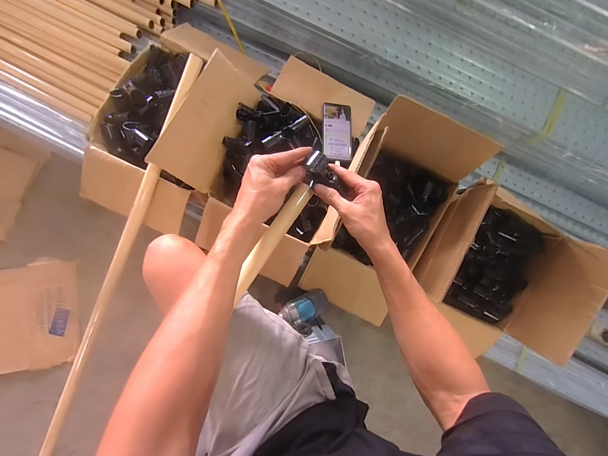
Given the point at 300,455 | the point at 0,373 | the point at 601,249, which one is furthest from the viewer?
the point at 0,373

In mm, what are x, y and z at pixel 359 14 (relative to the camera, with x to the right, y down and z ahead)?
(162, -620, 753)

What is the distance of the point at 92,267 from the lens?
2.651 feet

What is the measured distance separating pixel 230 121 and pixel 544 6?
0.826 m

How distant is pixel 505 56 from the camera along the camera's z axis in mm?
751

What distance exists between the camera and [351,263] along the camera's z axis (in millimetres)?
703

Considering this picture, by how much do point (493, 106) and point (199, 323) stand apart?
37.49 inches

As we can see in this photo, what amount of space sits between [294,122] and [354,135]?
0.161m

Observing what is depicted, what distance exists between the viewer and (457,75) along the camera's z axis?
0.761m

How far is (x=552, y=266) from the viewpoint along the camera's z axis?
0.683 meters

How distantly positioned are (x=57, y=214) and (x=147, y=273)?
674mm

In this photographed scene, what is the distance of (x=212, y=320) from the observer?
0.269 metres

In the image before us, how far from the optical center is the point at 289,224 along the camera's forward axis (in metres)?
0.409

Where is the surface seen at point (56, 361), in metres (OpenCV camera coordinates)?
(-0.736, 0.398, 0.772)

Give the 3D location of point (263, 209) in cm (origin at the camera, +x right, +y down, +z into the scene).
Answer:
(-5.4, -2.5, 34.0)

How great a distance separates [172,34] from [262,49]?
31.4cm

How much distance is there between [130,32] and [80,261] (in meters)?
0.702

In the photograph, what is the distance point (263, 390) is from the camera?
0.381 m

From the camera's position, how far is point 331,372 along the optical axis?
46.7 centimetres

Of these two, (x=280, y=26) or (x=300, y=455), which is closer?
(x=300, y=455)

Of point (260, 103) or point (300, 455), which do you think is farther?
point (260, 103)

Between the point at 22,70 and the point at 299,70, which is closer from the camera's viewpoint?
the point at 299,70

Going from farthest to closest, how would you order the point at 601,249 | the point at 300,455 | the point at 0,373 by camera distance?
1. the point at 0,373
2. the point at 601,249
3. the point at 300,455
